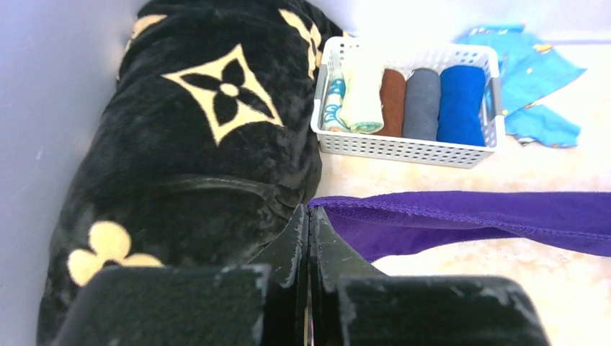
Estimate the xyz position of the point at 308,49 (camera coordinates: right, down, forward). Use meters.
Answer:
(-0.005, -0.206, 0.516)

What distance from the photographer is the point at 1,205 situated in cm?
33.3

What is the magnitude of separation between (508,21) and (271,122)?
1.835 ft

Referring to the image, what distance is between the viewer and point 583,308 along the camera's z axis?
43.9cm

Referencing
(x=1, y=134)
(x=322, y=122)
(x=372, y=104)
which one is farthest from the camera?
(x=322, y=122)

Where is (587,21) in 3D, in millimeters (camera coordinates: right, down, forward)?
(552, -302, 615)

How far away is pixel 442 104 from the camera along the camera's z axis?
1.727ft

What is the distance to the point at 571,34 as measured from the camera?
63.6 centimetres

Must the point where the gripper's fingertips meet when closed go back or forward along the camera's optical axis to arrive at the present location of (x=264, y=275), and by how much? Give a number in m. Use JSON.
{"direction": "back", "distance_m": 0.115}

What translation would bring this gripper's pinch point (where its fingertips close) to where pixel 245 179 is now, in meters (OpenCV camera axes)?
(-0.075, -0.011, 0.206)

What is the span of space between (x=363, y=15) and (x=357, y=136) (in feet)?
1.045

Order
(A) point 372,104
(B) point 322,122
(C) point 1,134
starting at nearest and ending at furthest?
(C) point 1,134, (A) point 372,104, (B) point 322,122

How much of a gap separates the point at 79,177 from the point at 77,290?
126 millimetres

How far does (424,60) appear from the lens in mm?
567

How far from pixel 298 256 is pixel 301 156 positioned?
0.383 metres

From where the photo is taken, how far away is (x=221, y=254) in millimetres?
337

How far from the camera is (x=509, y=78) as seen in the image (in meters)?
0.587

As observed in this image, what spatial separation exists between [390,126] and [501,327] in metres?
0.503

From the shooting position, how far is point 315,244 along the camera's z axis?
0.097m

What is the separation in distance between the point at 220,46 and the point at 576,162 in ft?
2.004

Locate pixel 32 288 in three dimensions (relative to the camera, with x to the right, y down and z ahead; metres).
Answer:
(-0.335, 0.139, 0.371)

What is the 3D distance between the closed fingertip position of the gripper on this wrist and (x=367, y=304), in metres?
0.117

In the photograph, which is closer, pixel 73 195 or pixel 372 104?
pixel 73 195

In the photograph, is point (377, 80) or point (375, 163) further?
point (375, 163)

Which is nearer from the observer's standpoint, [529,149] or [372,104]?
[372,104]

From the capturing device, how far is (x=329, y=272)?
7.4 cm

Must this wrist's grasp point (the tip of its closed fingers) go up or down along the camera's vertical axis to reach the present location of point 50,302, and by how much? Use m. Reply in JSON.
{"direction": "down", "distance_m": 0.129}
